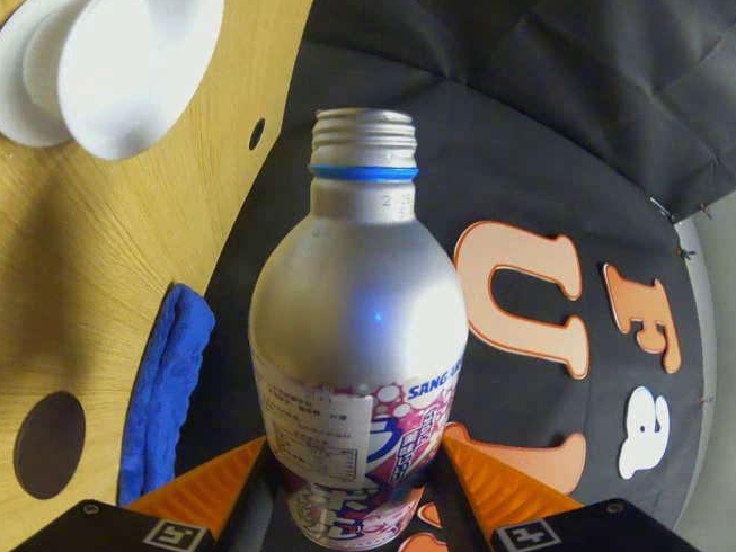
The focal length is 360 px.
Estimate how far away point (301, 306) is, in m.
0.08
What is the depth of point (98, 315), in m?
0.19
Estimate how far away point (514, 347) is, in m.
0.52
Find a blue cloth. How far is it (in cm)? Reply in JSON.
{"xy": [184, 323], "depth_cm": 32.7}
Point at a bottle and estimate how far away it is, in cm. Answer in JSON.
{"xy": [360, 310], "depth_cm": 7.5}
